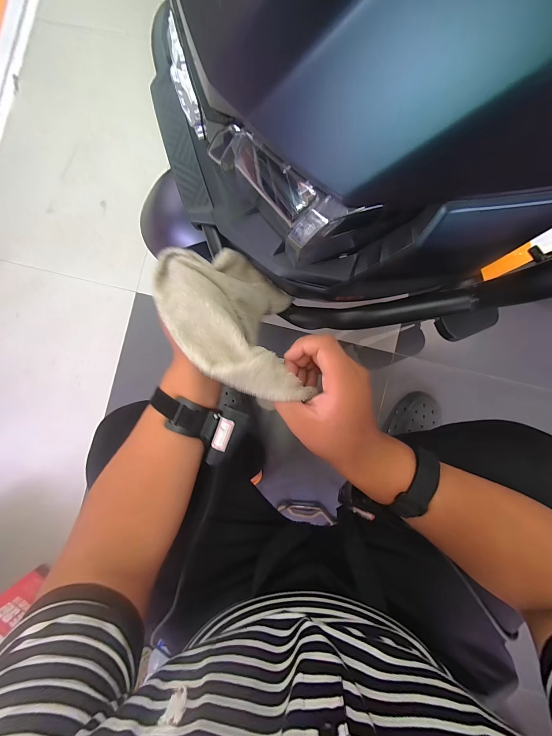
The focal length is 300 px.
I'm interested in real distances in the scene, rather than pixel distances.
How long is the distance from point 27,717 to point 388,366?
2.939 feet

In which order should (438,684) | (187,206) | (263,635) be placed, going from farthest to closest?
1. (187,206)
2. (263,635)
3. (438,684)

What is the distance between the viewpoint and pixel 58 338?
39.85 inches

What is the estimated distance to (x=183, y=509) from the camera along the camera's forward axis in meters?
0.344

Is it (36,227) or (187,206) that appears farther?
(36,227)

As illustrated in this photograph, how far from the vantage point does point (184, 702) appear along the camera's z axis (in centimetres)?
19.7

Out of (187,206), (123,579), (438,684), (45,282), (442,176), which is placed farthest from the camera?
(45,282)

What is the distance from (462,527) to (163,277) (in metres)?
0.395

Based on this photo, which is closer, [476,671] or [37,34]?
[476,671]

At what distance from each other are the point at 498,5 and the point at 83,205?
3.699 feet

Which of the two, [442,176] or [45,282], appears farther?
[45,282]

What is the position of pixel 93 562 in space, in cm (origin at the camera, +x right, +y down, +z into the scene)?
(-16.9, 18.0, 27.5)

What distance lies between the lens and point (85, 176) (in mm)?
1003

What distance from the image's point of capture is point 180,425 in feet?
1.018

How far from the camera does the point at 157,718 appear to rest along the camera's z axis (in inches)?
7.32

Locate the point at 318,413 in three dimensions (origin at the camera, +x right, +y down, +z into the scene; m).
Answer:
(0.039, 0.043, 0.277)

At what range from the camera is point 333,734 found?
17.0cm

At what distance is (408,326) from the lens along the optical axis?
878 millimetres

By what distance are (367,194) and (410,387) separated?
78.5 centimetres

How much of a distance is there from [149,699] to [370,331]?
0.842 m

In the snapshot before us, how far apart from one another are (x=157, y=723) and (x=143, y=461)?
18.0 cm

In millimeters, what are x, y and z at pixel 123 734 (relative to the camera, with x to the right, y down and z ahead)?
(-90, 217, 176)

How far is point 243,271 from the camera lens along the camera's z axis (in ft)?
1.187
